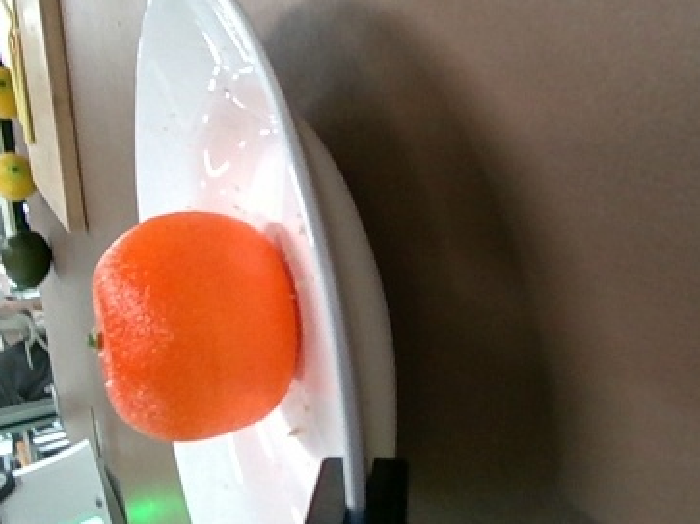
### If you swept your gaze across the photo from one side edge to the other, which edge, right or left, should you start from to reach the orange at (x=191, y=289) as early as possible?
Left

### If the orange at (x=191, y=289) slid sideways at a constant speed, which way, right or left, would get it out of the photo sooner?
Left

